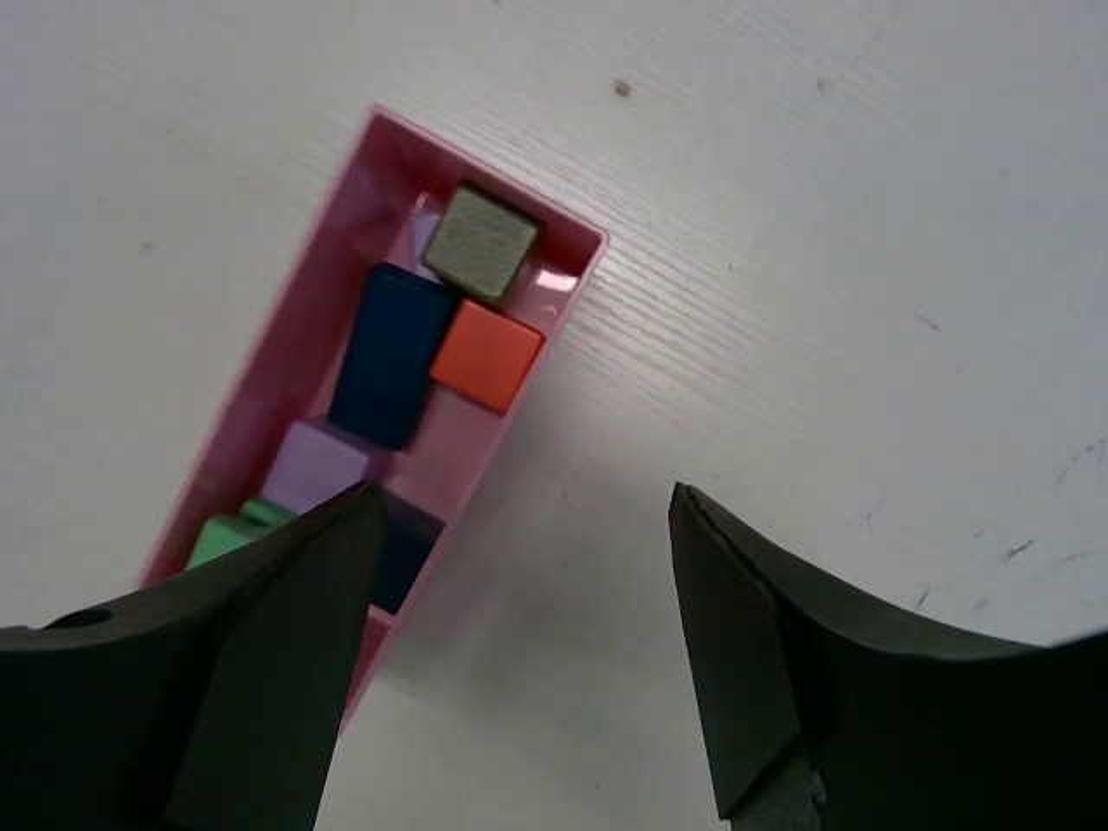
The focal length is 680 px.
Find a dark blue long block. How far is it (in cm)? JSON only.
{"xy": [405, 312], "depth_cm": 23.0}
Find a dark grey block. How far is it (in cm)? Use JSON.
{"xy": [482, 241], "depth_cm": 20.8}
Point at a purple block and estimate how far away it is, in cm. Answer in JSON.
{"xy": [321, 459], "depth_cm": 23.0}
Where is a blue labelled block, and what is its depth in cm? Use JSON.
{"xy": [412, 532], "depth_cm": 24.0}
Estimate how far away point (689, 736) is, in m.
0.275
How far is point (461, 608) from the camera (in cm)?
27.1
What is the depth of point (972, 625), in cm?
27.0
